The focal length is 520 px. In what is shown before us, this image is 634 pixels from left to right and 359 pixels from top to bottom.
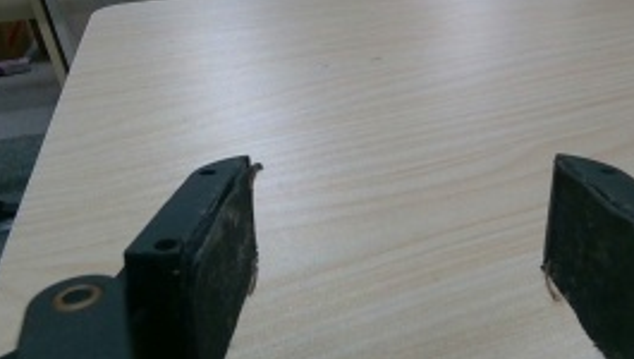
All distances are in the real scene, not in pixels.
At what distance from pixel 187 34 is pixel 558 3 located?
11.68 inches

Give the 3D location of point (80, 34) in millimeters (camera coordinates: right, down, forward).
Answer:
(-667, -412, 1510)

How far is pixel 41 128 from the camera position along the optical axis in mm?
1641

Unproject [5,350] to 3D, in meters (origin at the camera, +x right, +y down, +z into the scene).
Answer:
(-0.094, 0.052, 0.169)

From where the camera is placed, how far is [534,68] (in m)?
0.309

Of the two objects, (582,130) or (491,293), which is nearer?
(491,293)

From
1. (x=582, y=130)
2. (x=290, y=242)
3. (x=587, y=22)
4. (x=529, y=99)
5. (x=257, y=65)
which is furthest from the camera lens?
(x=587, y=22)

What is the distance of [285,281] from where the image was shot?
0.602 ft

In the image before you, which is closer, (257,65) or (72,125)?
(72,125)

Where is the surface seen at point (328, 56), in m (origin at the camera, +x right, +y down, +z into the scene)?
(0.008, -0.081, 0.339)

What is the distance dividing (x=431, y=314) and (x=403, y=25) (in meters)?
0.266

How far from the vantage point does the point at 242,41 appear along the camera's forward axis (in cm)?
36.6

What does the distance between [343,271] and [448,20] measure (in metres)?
0.268

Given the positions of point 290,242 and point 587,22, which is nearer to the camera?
point 290,242

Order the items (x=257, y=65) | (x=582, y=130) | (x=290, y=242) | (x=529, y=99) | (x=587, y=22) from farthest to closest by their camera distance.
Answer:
(x=587, y=22) > (x=257, y=65) > (x=529, y=99) > (x=582, y=130) > (x=290, y=242)

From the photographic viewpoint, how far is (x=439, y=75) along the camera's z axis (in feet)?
1.009

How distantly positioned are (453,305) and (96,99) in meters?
0.235

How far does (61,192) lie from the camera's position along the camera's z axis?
0.235m

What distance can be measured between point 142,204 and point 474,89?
186 millimetres

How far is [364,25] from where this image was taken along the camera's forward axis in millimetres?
382

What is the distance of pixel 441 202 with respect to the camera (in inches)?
8.36

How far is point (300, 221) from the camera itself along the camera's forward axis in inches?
8.20

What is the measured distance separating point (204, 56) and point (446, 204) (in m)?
0.210
